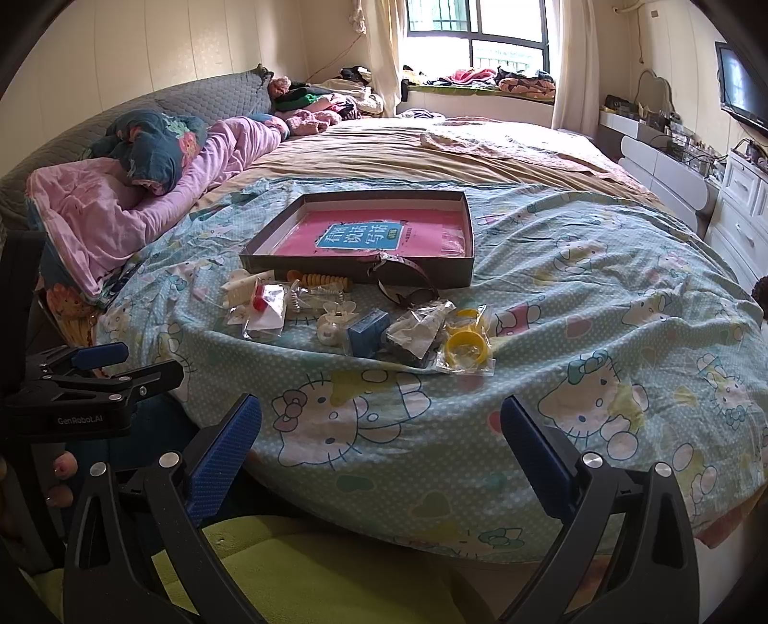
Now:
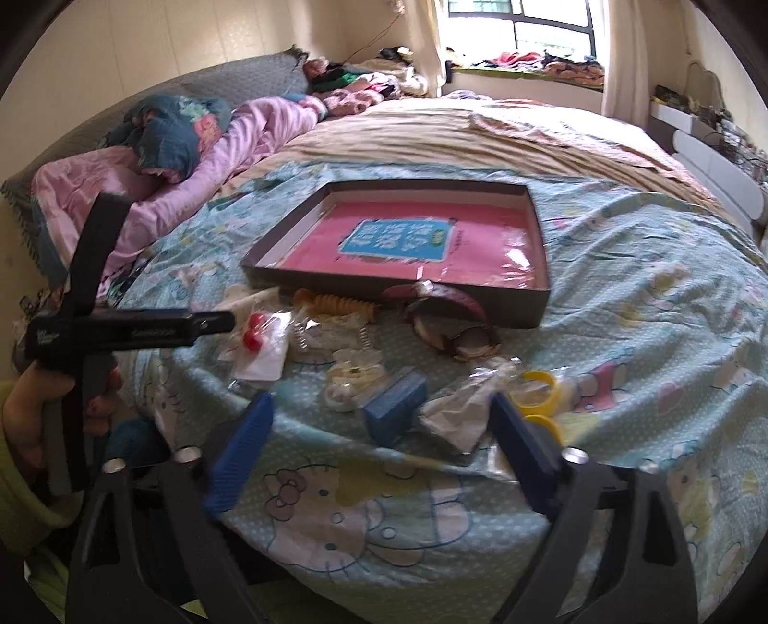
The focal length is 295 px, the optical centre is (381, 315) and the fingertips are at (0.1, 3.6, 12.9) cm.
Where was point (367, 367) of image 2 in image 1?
[347, 312]
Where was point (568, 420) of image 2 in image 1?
[492, 340]
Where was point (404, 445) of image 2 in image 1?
[377, 358]
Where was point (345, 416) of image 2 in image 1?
[333, 347]
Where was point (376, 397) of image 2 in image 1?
[356, 323]
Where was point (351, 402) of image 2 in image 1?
[337, 336]
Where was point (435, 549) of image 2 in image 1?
[407, 423]
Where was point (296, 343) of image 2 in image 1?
[291, 305]
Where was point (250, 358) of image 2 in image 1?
[258, 315]
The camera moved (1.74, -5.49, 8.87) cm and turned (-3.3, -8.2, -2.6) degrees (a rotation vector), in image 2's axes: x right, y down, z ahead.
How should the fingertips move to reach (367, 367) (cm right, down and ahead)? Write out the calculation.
Same point in image 1: (347, 312)
Lens distortion: small
Without the rotation = (347, 312) rotated by (3.3, 8.2, 2.6) degrees = (390, 294)
Parallax in y = 294 - 367 = -73 px
Pixels from centre = 294 - 315 = -21 px
Depth = (focal length × move down - pixels from centre × move ahead) / parallax = (295 × (-5.49) - (-21) × 8.87) / (-73) = (-1619.55 - (-186.27)) / (-73) = -1433.28 / (-73) = 19.6 cm
Right of the camera = (x - centre x) × depth / focal length = (367 - 381) × 19.6 / 295 = -0.9 cm
Down from the camera = (y - centre y) × depth / focal length = (367 - 315) × 19.6 / 295 = 3.5 cm
Offset = (right, down, depth) - fingertips = (-0.9, 3.5, 19.6) - (0.1, 3.6, 12.9) = (-1.0, -0.1, 6.7) cm
Is that point where the fingertips would close? no
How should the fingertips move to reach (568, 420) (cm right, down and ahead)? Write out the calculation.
Same point in image 1: (492, 340)
Lens distortion: too large to triangulate
Depth by eye ≈ 15.5 cm
Right of the camera ≈ 12.2 cm
Down from the camera ≈ 6.8 cm
Offset = (right, down, depth) - fingertips = (12.2, 6.8, 15.5) - (0.1, 3.6, 12.9) = (12.1, 3.2, 2.6) cm
Is that point where the fingertips would close? no
